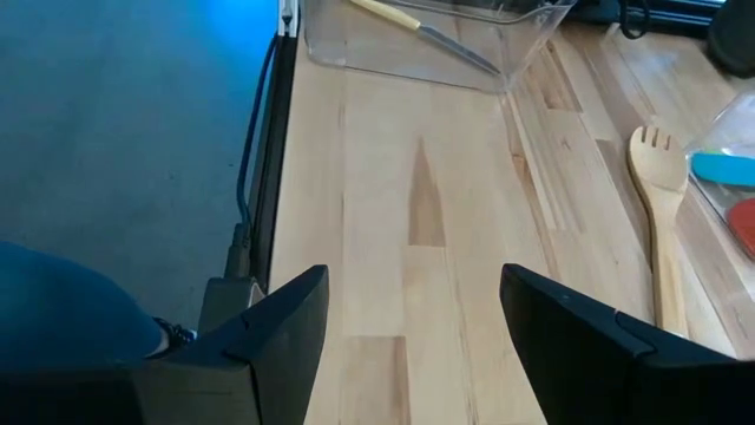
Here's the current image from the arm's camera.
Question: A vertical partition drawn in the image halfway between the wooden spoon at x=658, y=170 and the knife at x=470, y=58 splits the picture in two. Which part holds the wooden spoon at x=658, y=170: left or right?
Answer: right

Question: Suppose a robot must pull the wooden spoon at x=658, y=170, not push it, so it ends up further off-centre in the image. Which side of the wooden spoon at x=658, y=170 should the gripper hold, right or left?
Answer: right

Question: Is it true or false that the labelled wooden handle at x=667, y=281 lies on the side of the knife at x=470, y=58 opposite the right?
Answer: false

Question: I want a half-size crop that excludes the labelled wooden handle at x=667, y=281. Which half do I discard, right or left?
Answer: right

